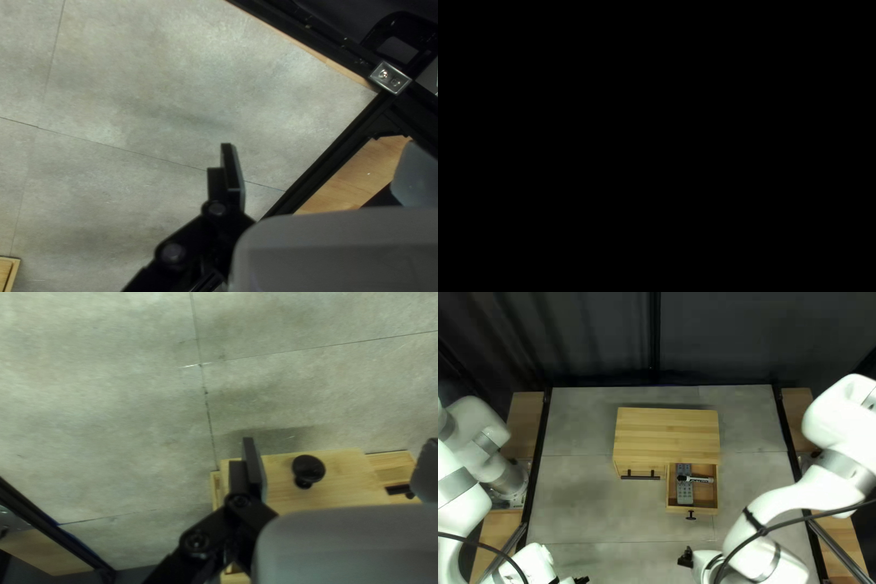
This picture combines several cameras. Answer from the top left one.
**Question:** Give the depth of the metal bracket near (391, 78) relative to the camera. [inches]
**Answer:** About 11.3 inches from the camera.

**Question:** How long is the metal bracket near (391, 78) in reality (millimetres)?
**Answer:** That's around 33 millimetres.

